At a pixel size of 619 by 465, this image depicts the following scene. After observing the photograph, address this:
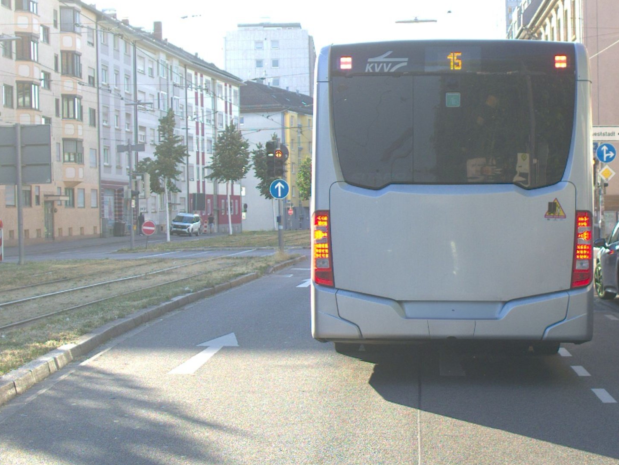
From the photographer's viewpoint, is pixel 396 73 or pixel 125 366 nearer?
pixel 396 73

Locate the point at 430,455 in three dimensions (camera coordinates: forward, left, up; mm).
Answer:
(9484, -777, -1423)

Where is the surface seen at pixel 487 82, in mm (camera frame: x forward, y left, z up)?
(12828, -1549, 1292)

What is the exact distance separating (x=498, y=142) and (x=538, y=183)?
50cm

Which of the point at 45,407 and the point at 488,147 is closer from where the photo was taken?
the point at 45,407

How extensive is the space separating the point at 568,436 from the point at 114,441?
3186 millimetres

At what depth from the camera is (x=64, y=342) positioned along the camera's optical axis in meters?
16.5

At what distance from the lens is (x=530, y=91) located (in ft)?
42.1

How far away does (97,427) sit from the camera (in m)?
10.8

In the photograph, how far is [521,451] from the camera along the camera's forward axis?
9771 millimetres

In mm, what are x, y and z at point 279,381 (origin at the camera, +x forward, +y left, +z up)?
(13901, 284, -1388)

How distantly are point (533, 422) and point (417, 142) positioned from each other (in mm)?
2931

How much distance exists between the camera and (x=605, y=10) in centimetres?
6145

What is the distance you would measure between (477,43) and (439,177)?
1.23m

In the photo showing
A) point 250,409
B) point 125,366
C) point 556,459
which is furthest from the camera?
point 125,366

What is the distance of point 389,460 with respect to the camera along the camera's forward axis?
9305 mm

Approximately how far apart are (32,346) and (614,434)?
7878mm

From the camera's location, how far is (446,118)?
1288cm

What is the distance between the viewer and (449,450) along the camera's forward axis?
980 centimetres

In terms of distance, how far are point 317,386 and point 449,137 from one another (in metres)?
2.53

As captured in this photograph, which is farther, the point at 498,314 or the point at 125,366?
the point at 125,366

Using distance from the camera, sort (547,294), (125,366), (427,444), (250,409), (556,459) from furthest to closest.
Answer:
(125,366) > (547,294) > (250,409) > (427,444) > (556,459)

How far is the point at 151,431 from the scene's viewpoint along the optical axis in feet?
35.0
